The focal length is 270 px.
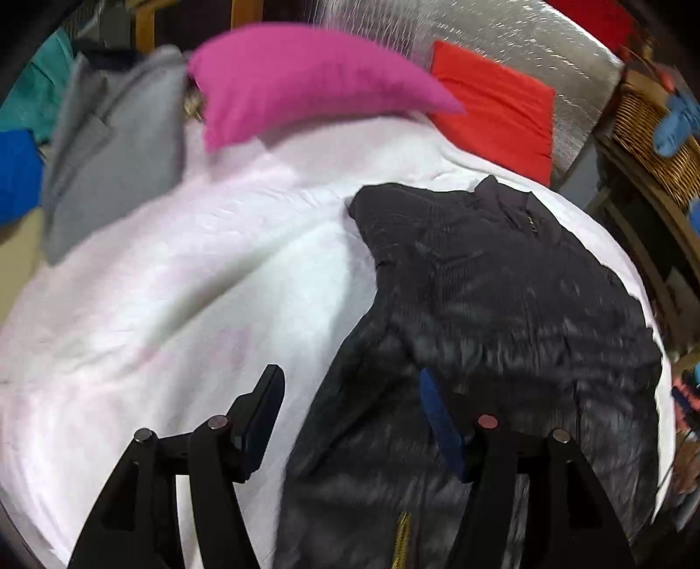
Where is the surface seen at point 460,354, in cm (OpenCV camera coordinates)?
(7.8, 3.8, 17.4)

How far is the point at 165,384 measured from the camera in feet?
0.554

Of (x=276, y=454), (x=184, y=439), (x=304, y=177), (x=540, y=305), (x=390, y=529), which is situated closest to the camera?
(x=184, y=439)

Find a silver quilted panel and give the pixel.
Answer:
(525, 48)

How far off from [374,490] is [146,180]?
45.4 centimetres

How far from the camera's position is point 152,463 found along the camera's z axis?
0.049m

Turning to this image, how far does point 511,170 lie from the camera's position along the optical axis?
539 mm

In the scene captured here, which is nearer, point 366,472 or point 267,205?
point 366,472

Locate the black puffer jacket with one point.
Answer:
(503, 298)

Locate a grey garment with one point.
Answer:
(110, 145)

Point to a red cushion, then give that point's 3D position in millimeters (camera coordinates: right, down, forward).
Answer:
(495, 105), at (387, -519, 496)

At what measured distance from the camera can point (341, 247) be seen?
274 mm

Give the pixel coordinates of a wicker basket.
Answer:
(637, 122)

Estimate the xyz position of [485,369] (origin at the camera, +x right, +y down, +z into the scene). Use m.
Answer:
(0.095, 0.049, 0.167)

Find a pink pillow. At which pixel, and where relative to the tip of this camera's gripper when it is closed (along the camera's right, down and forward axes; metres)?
[298,83], offset (-0.061, -0.288, 0.104)

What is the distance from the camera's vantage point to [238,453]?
0.213 feet

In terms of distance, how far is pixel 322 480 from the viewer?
131 millimetres

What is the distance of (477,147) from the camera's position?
522 millimetres

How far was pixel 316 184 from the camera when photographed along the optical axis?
34.8cm

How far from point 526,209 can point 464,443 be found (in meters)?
0.432

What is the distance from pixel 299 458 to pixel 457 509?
4.61 inches

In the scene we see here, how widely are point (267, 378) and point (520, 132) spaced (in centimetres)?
80.2

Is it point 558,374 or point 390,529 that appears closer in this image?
point 390,529
